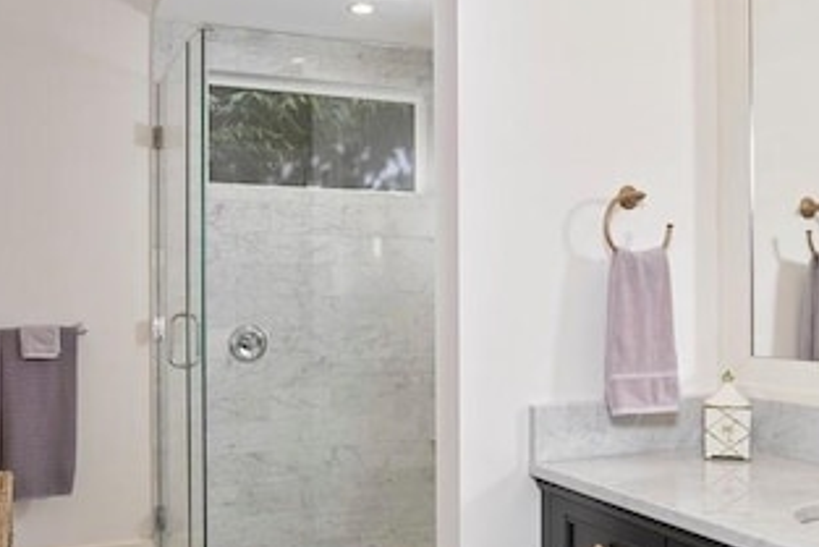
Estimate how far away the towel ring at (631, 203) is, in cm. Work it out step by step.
Edge pixels: (601, 224), (674, 224)
Actual size ≈ 17.1 cm
Size in the image = 674 - 601 = 73 px
Focal length ≈ 900 px
Depth = focal length · actual size / size in the image = 900 · 17.1 / 73 = 210.8 cm
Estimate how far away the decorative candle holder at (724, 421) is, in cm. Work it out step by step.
Edge pixels: (727, 370), (726, 460)
Actual size ≈ 20.5 cm
Size in the image = √((727 - 726)² + (460 - 370)²) = 90 px
Depth = focal length · actual size / size in the image = 900 · 20.5 / 90 = 205.0 cm
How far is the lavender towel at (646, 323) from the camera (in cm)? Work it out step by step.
Edge pixels: (641, 249), (641, 418)
Actual size ≈ 38.5 cm
Size in the image = 418 - 249 = 169 px
Depth = focal length · actual size / size in the image = 900 · 38.5 / 169 = 205.0 cm
